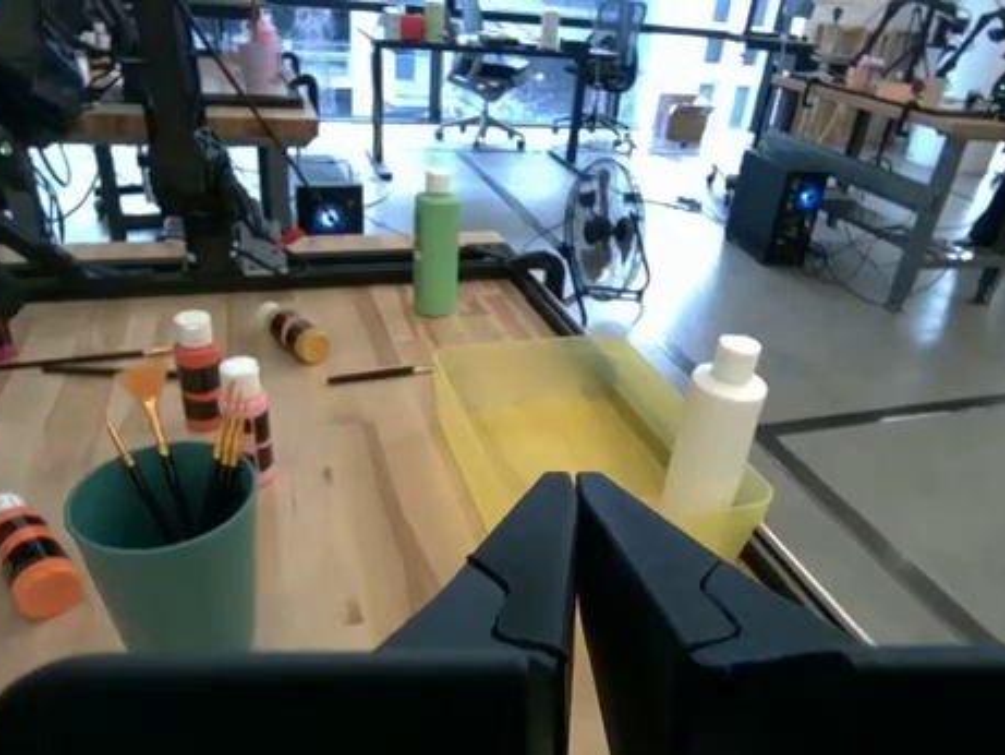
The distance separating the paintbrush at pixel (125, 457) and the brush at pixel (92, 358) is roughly 37 centimetres.
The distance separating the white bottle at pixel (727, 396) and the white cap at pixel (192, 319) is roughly 40 centimetres.
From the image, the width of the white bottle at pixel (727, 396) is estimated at 5 centimetres.
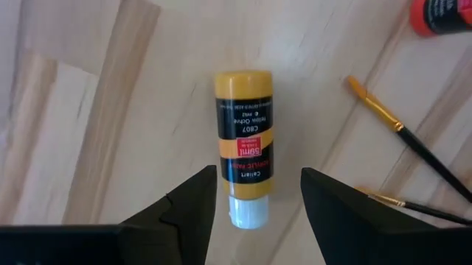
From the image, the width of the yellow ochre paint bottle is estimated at 3 centimetres.
